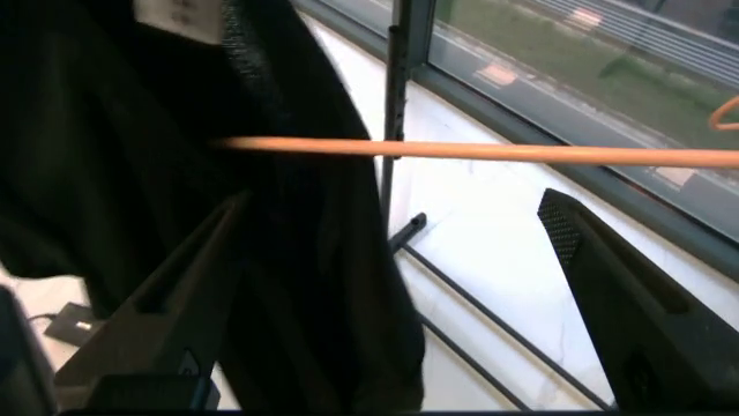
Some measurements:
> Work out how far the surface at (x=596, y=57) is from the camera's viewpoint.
112.2 cm
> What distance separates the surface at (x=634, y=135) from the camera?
117.0 cm
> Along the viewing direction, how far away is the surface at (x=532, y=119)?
141.0 cm
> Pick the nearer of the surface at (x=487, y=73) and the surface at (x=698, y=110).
the surface at (x=698, y=110)
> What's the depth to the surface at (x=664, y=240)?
117.7 cm
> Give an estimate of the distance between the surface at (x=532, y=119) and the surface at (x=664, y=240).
59.5 cm
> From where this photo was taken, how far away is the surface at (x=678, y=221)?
116.2 cm
